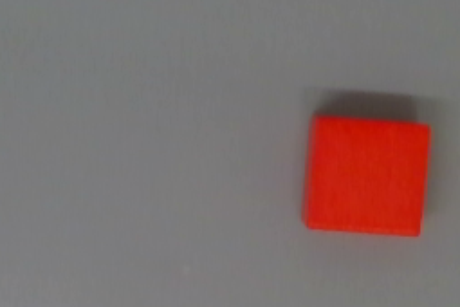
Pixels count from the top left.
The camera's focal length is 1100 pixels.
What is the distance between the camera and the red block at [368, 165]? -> approximately 42.2 cm
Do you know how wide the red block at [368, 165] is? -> approximately 4.4 cm
